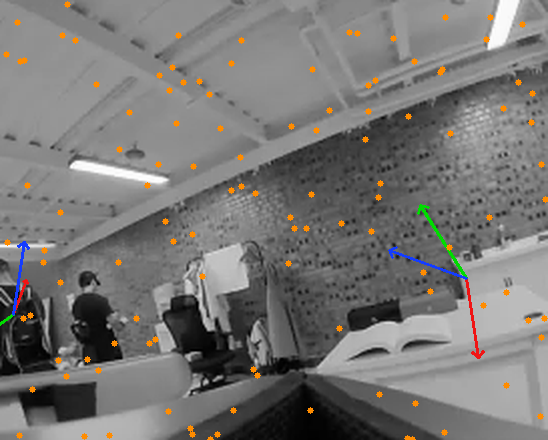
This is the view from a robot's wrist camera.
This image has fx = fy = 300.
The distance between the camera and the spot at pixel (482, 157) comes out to 2.48 meters.
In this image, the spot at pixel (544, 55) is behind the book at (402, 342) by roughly 1.28 meters.
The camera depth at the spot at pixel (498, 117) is 2.42 meters.
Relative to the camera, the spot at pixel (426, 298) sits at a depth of 1.17 meters.
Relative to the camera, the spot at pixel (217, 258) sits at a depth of 3.29 meters.
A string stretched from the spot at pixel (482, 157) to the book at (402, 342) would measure 2.50 meters.
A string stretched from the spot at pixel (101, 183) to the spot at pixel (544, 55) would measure 5.54 meters.
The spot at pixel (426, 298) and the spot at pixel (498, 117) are 2.39 meters apart.
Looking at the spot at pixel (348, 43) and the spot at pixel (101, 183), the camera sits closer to the spot at pixel (348, 43).
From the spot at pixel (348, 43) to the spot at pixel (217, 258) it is 2.50 meters.
